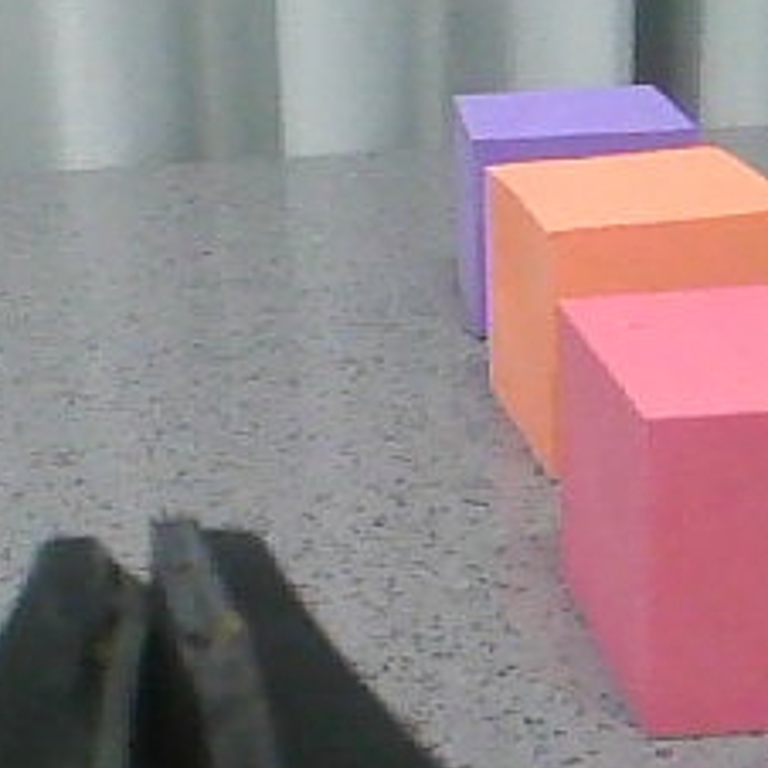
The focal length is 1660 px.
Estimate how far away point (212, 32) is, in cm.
73.6
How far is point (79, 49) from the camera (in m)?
0.70
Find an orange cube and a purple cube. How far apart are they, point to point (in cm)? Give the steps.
Orange cube: pixel (677, 219), depth ≈ 37.4 cm
Purple cube: pixel (504, 127), depth ≈ 47.9 cm
Difference across the image ≈ 3.3 cm
Depth difference = 47.9 - 37.4 = 10.5 cm
Distance = √(difference across the image² + depth difference²) = √(3.3² + 10.5²) = 11.0 cm
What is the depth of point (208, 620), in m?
0.10
